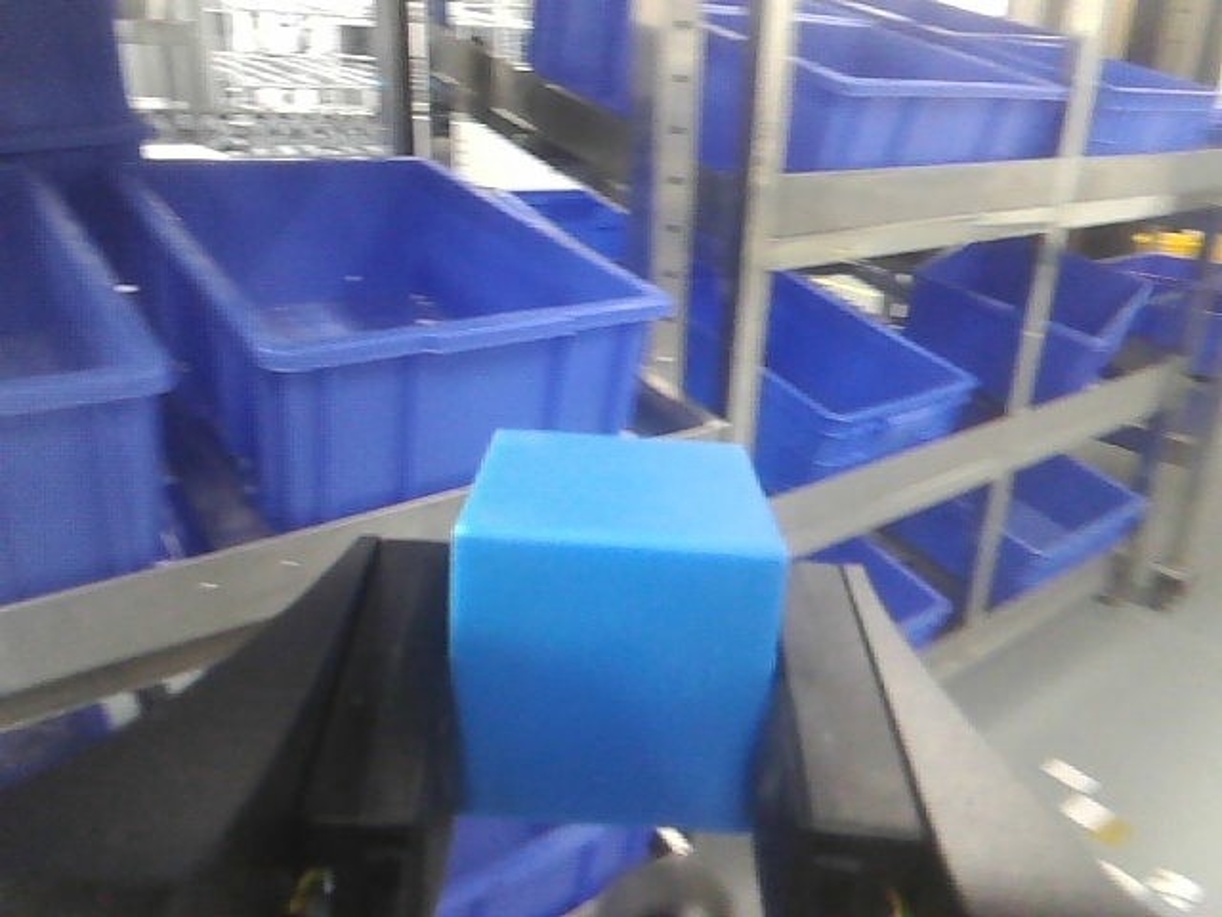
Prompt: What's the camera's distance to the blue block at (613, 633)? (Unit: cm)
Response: 9.3 cm

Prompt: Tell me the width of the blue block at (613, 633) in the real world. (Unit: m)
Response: 0.032 m

